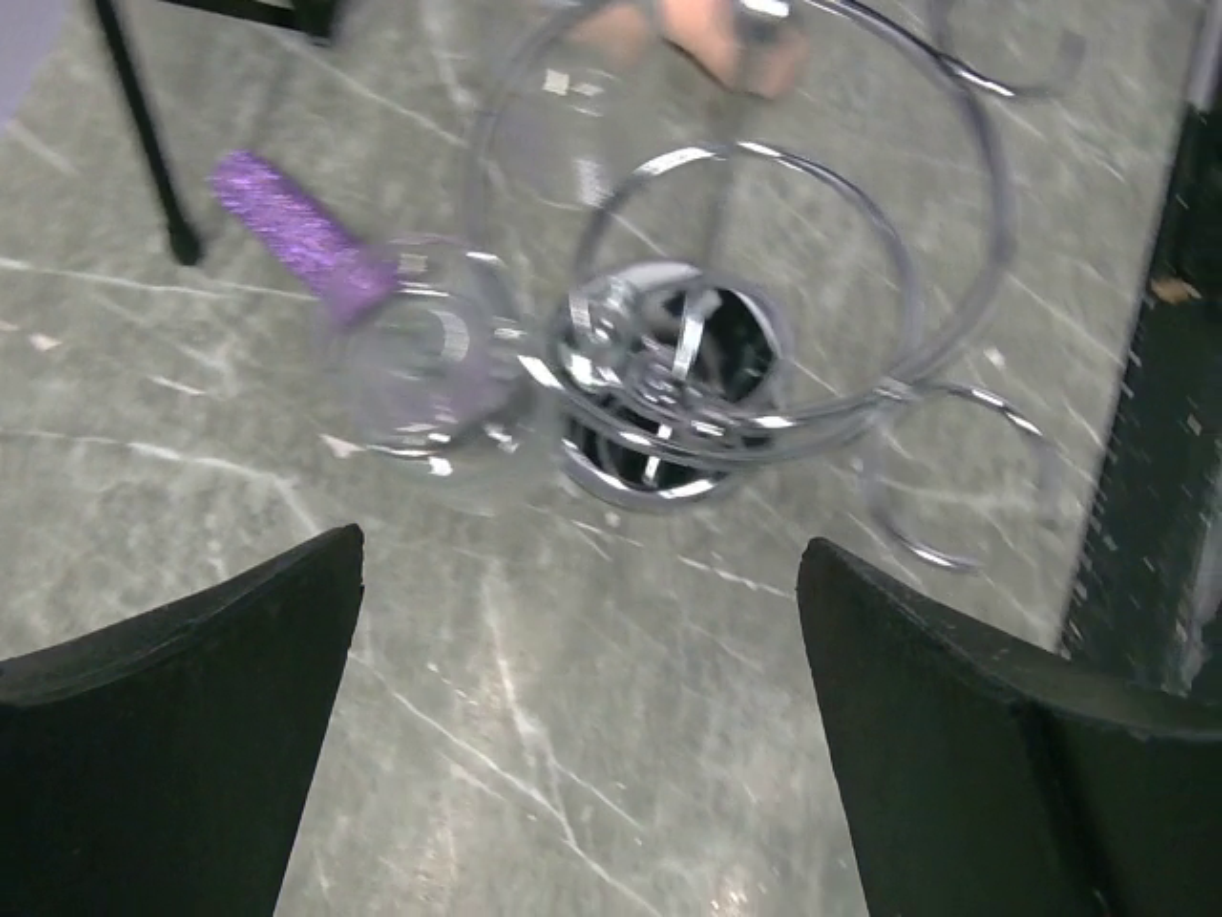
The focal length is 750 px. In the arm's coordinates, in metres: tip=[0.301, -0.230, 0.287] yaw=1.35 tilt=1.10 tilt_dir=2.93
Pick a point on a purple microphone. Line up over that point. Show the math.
Purple microphone: pixel (325, 239)
Where the gripper would land: (613, 601)
Error right in the image ~ -0.164 m
Error up in the image ~ 0.198 m
Image right, in the arm's axes = (cos(yaw), sin(yaw)) = (cos(1.35), sin(1.35)) = (0.219, 0.976)
Image up, in the arm's axes = (-sin(yaw), cos(yaw)) = (-0.976, 0.219)
Move = error right * image right + error up * image up = -0.164 * (0.219, 0.976) + 0.198 * (-0.976, 0.219) = (-0.229, -0.117) m
Target = tip + move = (0.301, -0.230) + (-0.229, -0.117) = (0.072, -0.347) m
Length of the move = sqrt((-0.229)**2 + (-0.117)**2) = 0.257 m
Lined up before the move (within 0.02 m)? 0.257 >= 0.02, so no
